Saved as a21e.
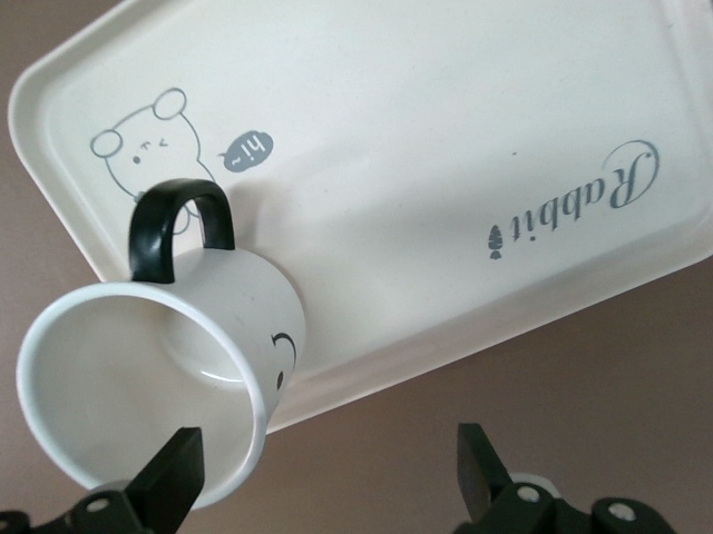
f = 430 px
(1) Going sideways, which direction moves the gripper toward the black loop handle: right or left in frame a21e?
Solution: left
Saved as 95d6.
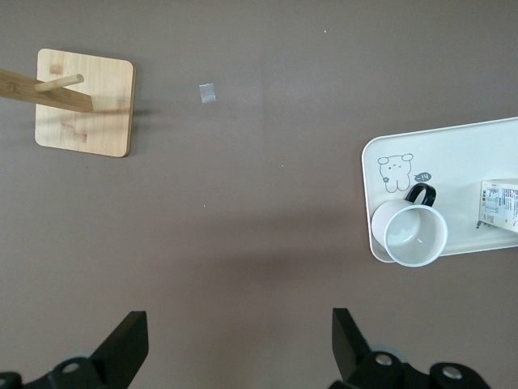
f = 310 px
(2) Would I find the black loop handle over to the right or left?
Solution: right
